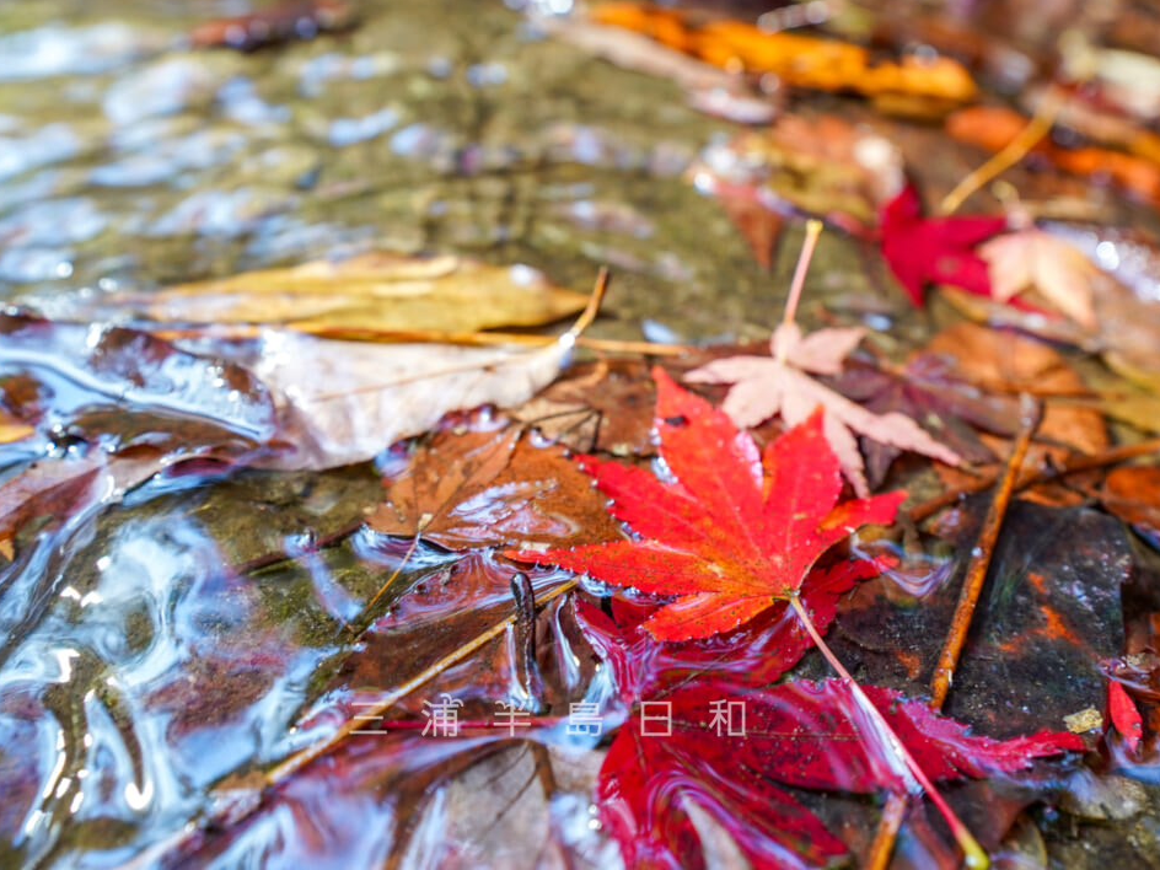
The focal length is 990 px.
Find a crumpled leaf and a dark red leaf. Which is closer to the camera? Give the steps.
Crumpled leaf: pixel (370, 297), depth ≈ 18.0 cm
Dark red leaf: pixel (721, 517), depth ≈ 13.8 cm
Comparison: 13.8 < 18.0
Answer: dark red leaf
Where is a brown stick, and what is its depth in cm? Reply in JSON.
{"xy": [1053, 473], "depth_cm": 16.3}
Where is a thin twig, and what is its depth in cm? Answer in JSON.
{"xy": [397, 693], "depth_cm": 12.3}
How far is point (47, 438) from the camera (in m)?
0.152
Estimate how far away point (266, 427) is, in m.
0.153
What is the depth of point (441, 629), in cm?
13.0
